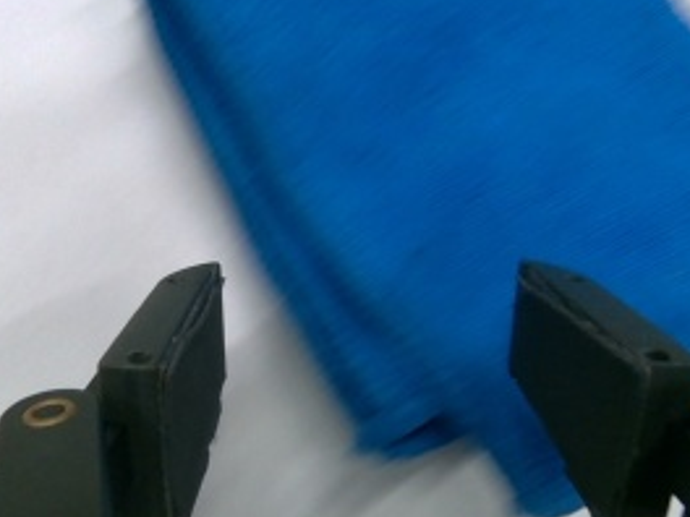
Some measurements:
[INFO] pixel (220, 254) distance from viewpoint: 0.137 m.
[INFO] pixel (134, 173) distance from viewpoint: 0.143 m.
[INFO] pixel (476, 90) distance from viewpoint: 0.163 m.
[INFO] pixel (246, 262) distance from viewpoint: 0.133 m.
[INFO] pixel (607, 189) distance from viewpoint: 0.152 m.
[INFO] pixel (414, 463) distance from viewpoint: 0.125 m.
